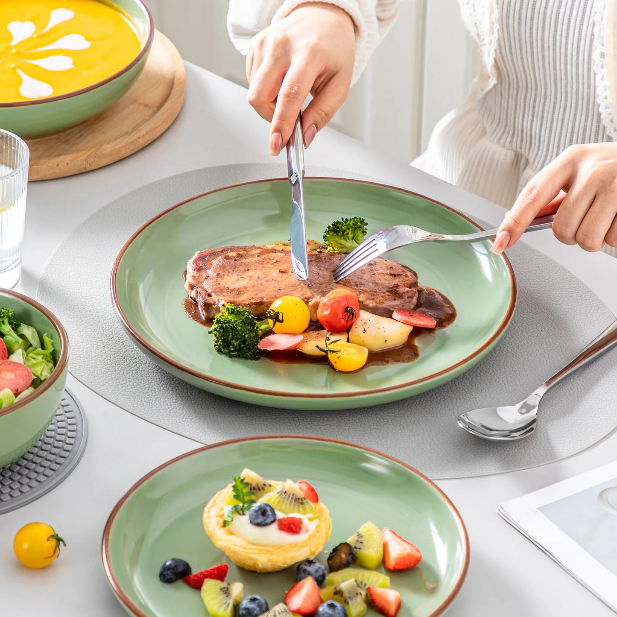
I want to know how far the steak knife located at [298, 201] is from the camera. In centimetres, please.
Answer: 85.2 centimetres.
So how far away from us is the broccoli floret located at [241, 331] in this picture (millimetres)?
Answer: 761 millimetres.
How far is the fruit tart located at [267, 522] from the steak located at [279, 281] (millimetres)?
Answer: 250 millimetres.
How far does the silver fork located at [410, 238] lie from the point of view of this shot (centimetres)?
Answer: 82.1 centimetres.
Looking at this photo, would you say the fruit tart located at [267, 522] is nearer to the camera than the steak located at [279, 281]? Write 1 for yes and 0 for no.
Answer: 1
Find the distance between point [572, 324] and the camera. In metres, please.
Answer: 0.811 metres.
